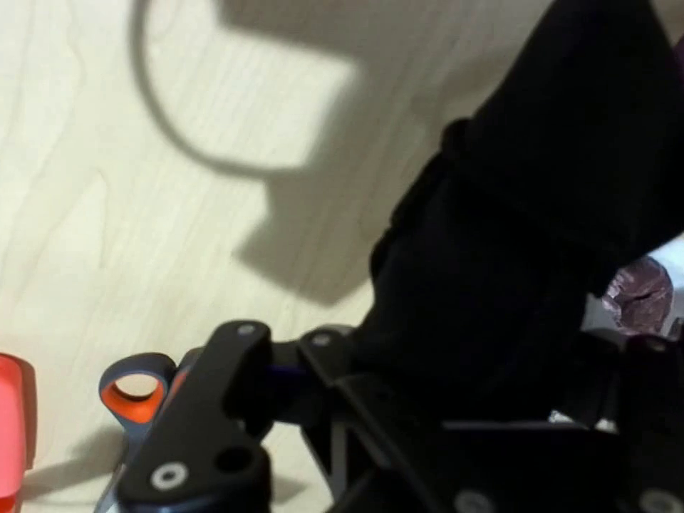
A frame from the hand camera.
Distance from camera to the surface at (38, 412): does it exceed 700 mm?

nope

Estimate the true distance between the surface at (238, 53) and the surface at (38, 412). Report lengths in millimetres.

approximately 238 mm

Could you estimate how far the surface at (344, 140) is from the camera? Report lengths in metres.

approximately 0.240 m

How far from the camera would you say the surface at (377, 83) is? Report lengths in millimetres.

approximately 225 mm

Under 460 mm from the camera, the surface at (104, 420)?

yep

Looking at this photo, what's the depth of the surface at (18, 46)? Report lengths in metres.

approximately 0.180 m

